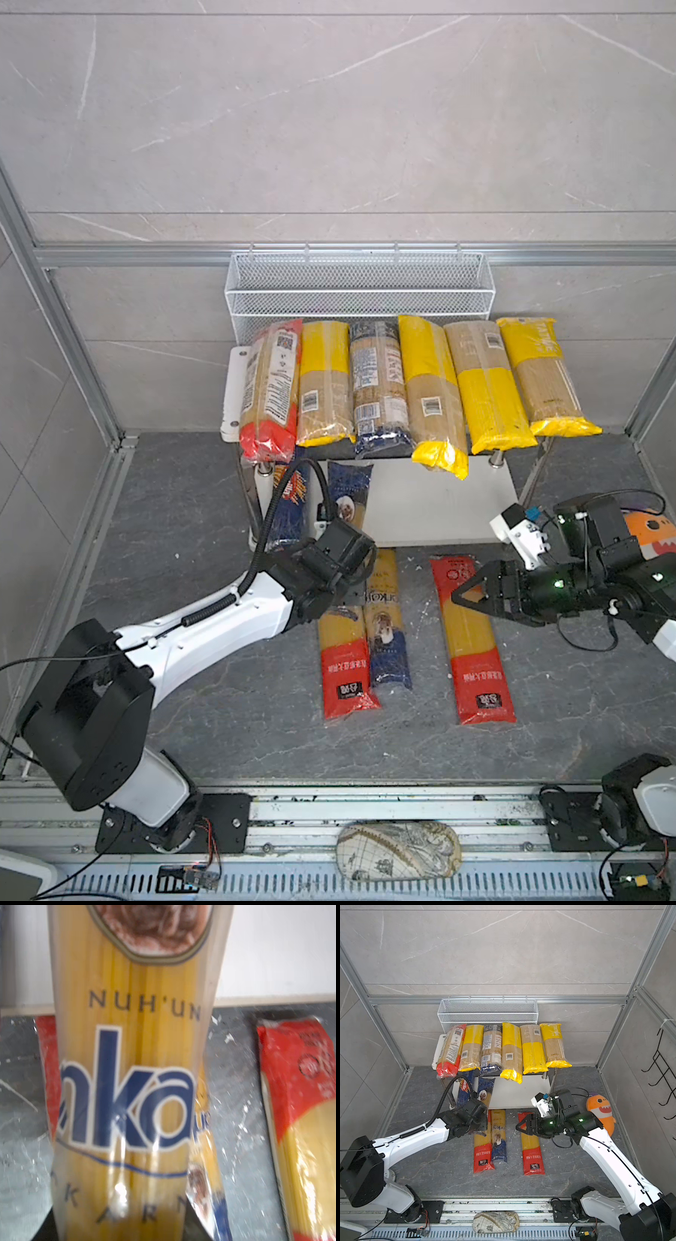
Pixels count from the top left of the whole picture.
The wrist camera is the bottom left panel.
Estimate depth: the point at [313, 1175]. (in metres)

0.233 m.

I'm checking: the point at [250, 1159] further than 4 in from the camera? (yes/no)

Yes.

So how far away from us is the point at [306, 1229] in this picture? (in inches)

9.2 in.

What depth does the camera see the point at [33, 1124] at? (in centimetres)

17.2 cm.

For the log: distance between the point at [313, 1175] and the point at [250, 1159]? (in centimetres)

5.0 cm.

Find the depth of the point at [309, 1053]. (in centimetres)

23.8 cm.

